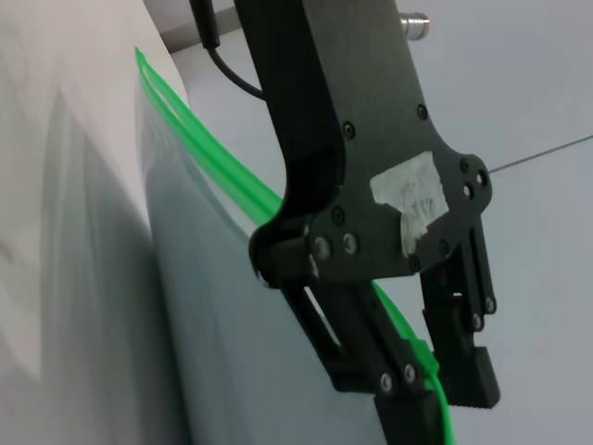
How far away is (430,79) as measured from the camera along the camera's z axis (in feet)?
2.06

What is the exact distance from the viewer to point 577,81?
58.7 cm

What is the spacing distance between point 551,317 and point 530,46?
32.3cm

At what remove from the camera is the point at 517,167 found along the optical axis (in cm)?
54.7

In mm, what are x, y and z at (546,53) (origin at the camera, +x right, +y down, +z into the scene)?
(265, -186, 617)

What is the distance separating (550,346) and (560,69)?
0.31 m

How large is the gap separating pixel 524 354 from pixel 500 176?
17.8 centimetres

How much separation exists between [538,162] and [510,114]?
6.5 centimetres

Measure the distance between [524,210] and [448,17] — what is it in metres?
0.29

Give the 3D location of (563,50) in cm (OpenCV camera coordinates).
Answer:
(28.3, -18.8, 61.5)

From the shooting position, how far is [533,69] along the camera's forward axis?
0.61 metres

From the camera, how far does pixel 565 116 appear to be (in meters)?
0.57

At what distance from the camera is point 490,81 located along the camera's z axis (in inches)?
23.97

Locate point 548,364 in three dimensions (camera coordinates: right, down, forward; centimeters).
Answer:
(19.2, 11.1, 44.4)

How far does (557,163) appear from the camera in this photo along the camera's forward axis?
54.0 centimetres

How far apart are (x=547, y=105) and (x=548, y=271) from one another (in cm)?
18.9

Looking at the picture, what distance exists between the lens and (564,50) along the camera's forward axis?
615 millimetres

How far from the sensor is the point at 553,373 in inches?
17.32
